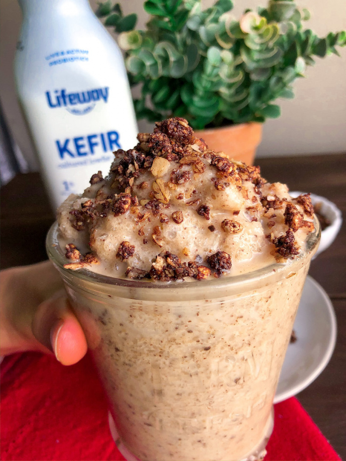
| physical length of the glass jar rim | 82 mm |
